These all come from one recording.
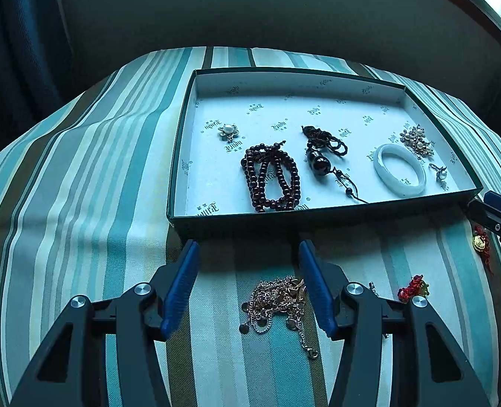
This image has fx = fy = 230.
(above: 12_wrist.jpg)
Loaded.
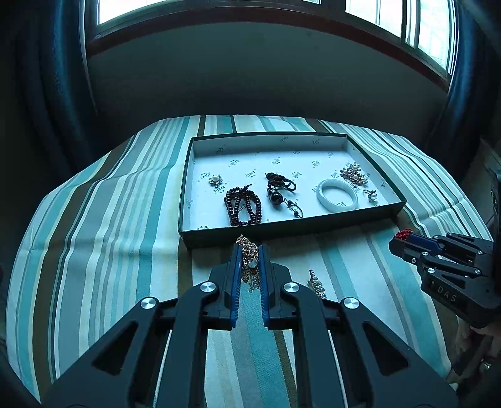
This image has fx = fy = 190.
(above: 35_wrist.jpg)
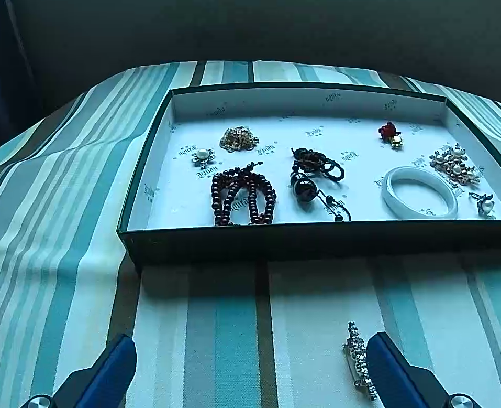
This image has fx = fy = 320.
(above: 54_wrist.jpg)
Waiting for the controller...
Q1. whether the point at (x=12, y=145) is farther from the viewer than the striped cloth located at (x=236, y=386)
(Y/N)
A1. Y

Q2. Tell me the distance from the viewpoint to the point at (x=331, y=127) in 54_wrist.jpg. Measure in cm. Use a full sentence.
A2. The camera is separated from the point at (x=331, y=127) in 54_wrist.jpg by 33 cm.

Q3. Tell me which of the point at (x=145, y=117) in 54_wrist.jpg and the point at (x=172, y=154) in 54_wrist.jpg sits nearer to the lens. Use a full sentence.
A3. Between the point at (x=172, y=154) in 54_wrist.jpg and the point at (x=145, y=117) in 54_wrist.jpg, the nearer to the camera turns out to be the point at (x=172, y=154) in 54_wrist.jpg.

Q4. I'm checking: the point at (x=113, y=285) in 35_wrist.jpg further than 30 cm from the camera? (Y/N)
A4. N

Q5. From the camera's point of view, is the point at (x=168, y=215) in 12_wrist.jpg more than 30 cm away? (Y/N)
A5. N

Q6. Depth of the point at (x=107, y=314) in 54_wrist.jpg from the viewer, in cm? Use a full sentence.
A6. The point at (x=107, y=314) in 54_wrist.jpg sits 18 cm from the camera.

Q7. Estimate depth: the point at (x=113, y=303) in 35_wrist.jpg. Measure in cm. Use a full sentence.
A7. The point at (x=113, y=303) in 35_wrist.jpg sits 16 cm from the camera.

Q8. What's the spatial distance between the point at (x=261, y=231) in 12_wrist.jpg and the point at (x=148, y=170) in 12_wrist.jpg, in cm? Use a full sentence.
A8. A string stretched from the point at (x=261, y=231) in 12_wrist.jpg to the point at (x=148, y=170) in 12_wrist.jpg would measure 12 cm.

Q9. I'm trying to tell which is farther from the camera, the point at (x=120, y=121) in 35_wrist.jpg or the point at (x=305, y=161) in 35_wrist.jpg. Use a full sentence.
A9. Of the point at (x=120, y=121) in 35_wrist.jpg and the point at (x=305, y=161) in 35_wrist.jpg, the more distant from the viewpoint is the point at (x=120, y=121) in 35_wrist.jpg.

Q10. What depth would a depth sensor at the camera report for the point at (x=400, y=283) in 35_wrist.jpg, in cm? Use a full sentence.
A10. The distance between the camera and the point at (x=400, y=283) in 35_wrist.jpg comes out to 18 cm.

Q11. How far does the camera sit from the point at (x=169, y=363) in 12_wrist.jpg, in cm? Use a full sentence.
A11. The range from the camera to the point at (x=169, y=363) in 12_wrist.jpg is 12 cm.

